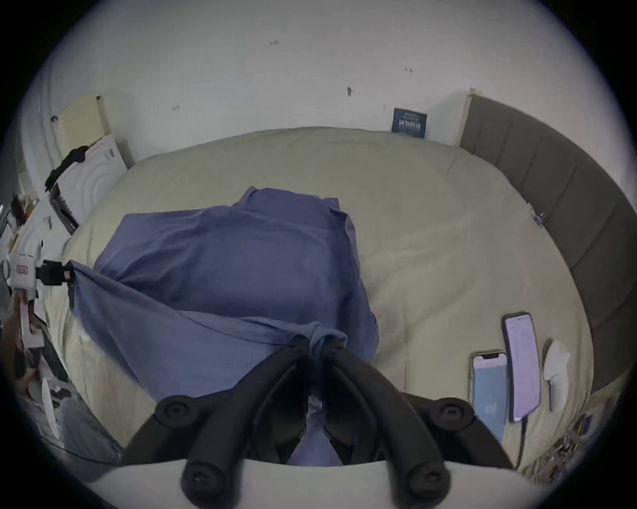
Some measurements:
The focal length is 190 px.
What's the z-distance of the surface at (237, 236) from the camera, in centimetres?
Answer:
25.6 cm
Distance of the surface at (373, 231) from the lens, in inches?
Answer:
11.3 in
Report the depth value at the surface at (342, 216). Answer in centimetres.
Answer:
27.7 cm
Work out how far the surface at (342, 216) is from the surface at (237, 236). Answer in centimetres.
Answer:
15.8 cm
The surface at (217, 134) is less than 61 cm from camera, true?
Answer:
nope
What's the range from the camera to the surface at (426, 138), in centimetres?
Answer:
75.6 cm
